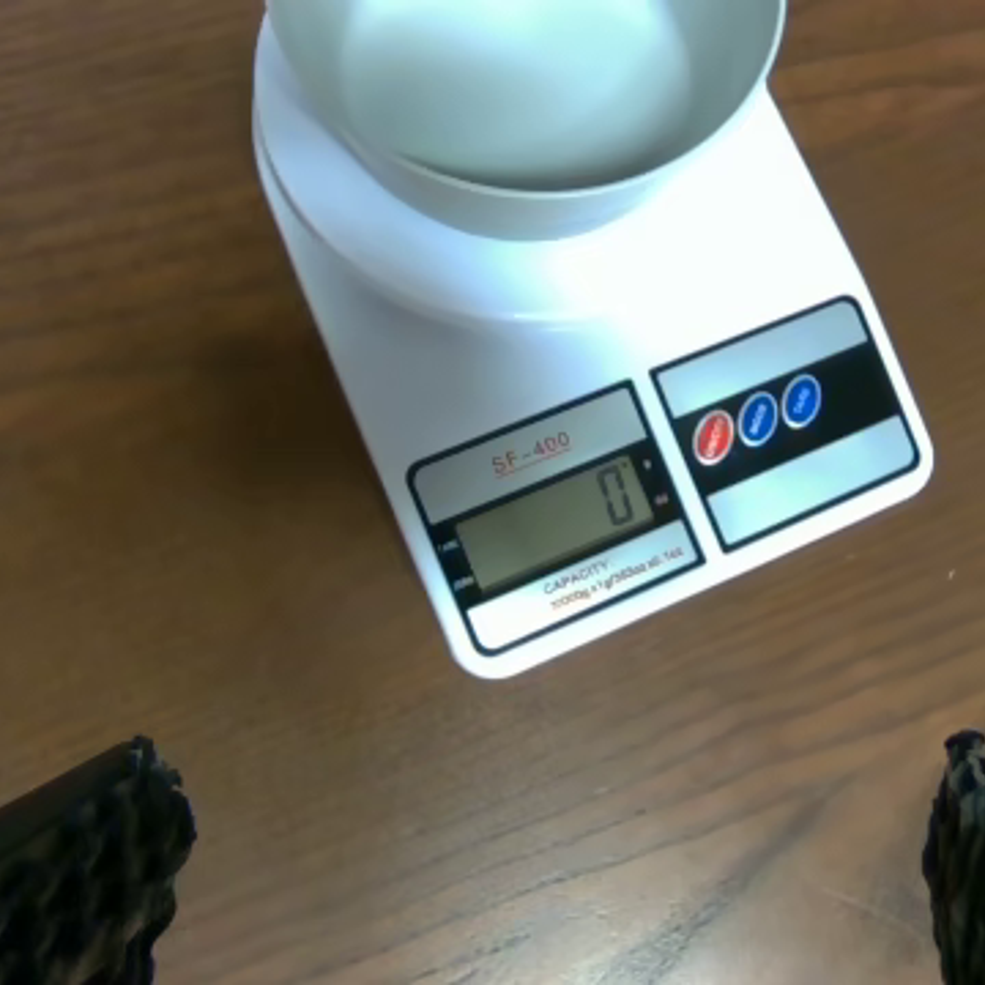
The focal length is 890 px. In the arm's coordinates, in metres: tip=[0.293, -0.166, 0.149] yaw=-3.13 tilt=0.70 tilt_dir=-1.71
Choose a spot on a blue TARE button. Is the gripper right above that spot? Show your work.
Blue TARE button: pixel (805, 387)
Where the gripper would land: (492, 744)
Error right in the picture ≈ 0.086 m
Error up in the picture ≈ 0.101 m
Picture right, in the arm's axes = (cos(yaw), sin(yaw)) = (cos(-3.13), sin(-3.13)) = (-1.000, -0.012)
Picture up, in the arm's axes = (-sin(yaw), cos(yaw)) = (0.012, -1.000)
Move = error right × picture right + error up × picture up = 0.086 × (-1.000, -0.012) + 0.101 × (0.012, -1.000) = (-0.085, -0.102) m
New position = tip + move = (0.293, -0.166) + (-0.085, -0.102) = (0.208, -0.268) m
Distance to move = √((-0.085)² + (-0.102)²) = 0.133 m
Lined up (within 0.02 m)? 0.133 ≥ 0.02, so no
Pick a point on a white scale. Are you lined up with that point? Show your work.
White scale: pixel (627, 392)
Where the gripper would land: (492, 744)
Error right in the picture ≈ 0.034 m
Error up in the picture ≈ 0.096 m
Picture right, in the arm's axes = (cos(yaw), sin(yaw)) = (cos(-3.13), sin(-3.13)) = (-1.000, -0.012)
Picture up, in the arm's axes = (-sin(yaw), cos(yaw)) = (0.012, -1.000)
Move = error right × picture right + error up × picture up = 0.034 × (-1.000, -0.012) + 0.096 × (0.012, -1.000) = (-0.033, -0.096) m
New position = tip + move = (0.293, -0.166) + (-0.033, -0.096) = (0.260, -0.262) m
Distance to move = √((-0.033)² + (-0.096)²) = 0.102 m
Lined up (within 0.02 m)? 0.102 ≥ 0.02, so no
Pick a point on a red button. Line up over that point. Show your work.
Red button: pixel (712, 439)
Where the gripper would land: (492, 744)
Error right in the picture ≈ 0.059 m
Error up in the picture ≈ 0.084 m
Picture right, in the arm's axes = (cos(yaw), sin(yaw)) = (cos(-3.13), sin(-3.13)) = (-1.000, -0.012)
Picture up, in the arm's axes = (-sin(yaw), cos(yaw)) = (0.012, -1.000)
Move = error right × picture right + error up × picture up = 0.059 × (-1.000, -0.012) + 0.084 × (0.012, -1.000) = (-0.058, -0.085) m
New position = tip + move = (0.293, -0.166) + (-0.058, -0.085) = (0.235, -0.251) m
Distance to move = √((-0.058)² + (-0.085)²) = 0.103 m
Lined up already (within 0.02 m)? 0.103 ≥ 0.02, so no
